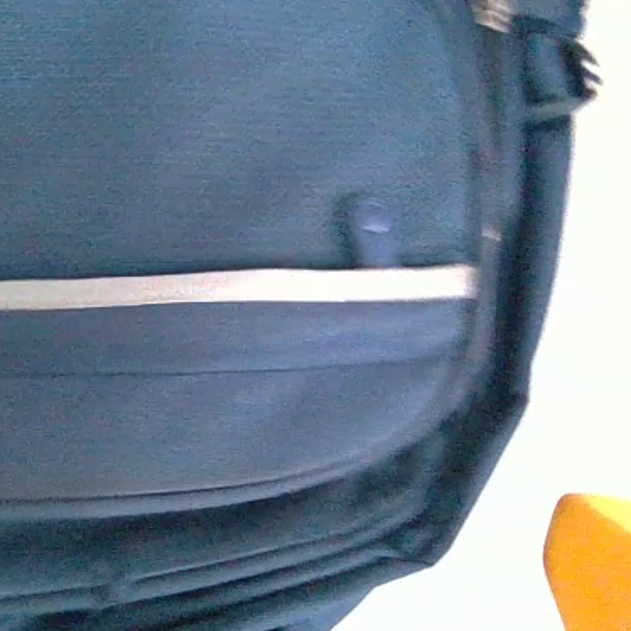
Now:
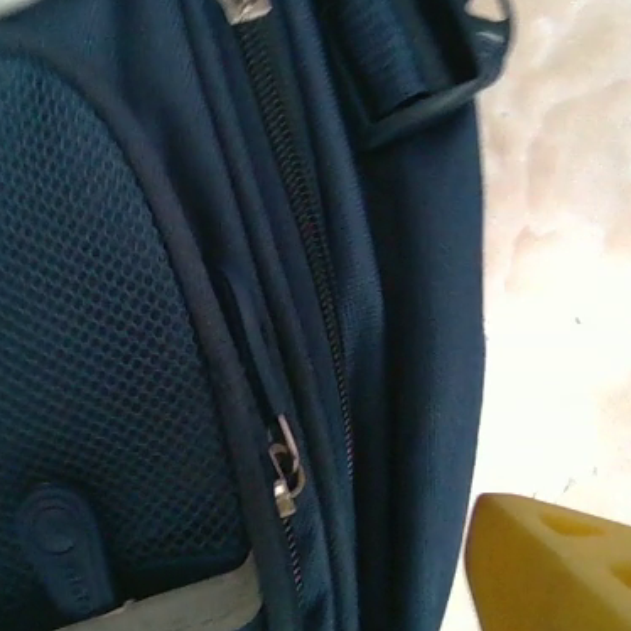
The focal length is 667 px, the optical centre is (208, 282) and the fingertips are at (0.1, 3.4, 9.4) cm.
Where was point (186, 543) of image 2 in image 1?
[440, 248]
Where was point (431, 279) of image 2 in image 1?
[547, 190]
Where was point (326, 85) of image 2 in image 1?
[518, 73]
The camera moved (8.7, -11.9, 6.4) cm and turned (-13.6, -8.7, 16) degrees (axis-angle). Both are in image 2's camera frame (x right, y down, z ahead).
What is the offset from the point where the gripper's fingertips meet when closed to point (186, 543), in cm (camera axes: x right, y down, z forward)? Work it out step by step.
Same point in image 1: (440, 248)
Lens distortion: small
With the camera's turn undone = (440, 248) rotated by (13.6, 8.7, -16) degrees = (532, -10)
Parallax in y = -10 - 543 = -553 px
Pixels from centre = -10 - 282 = -292 px
Depth = (focal length * move down - pixels from centre * move ahead) / parallax = (667 * (-11.9) - (-292) * 6.4) / (-553) = (-7937.3 - (-1868.8)) / (-553) = -6068.5 / (-553) = 11.0 cm
Right of the camera = (x - centre x) * depth / focal length = (186 - 208) * 11.0 / 667 = -0.4 cm
Down from the camera = (y - centre y) * depth / focal length = (543 - 282) * 11.0 / 667 = 4.3 cm
Offset = (right, down, depth) - fingertips = (-0.4, 4.3, 11.0) - (0.1, 3.4, 9.4) = (-0.5, 0.9, 1.6) cm
If I closed now, would that point be between the fingertips? maybe
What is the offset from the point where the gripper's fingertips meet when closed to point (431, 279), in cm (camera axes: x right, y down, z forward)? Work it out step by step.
Same point in image 1: (547, 190)
Lens distortion: small
With the camera's turn undone = (547, 190) rotated by (13.6, 8.7, -16) degrees = (651, -123)
Parallax in y = -123 - 279 = -402 px
Pixels from centre = -123 - 282 = -405 px
Depth = (focal length * move down - pixels from centre * move ahead) / parallax = (667 * (-11.9) - (-405) * 6.4) / (-402) = (-7937.3 - (-2592)) / (-402) = -5345.3 / (-402) = 13.3 cm
Right of the camera = (x - centre x) * depth / focal length = (431 - 208) * 13.3 / 667 = 4.4 cm
Down from the camera = (y - centre y) * depth / focal length = (279 - 282) * 13.3 / 667 = -0.1 cm
Offset = (right, down, depth) - fingertips = (4.4, -0.1, 13.3) - (0.1, 3.4, 9.4) = (4.3, -3.5, 3.9) cm
If I closed now, would that point be between the fingertips? no
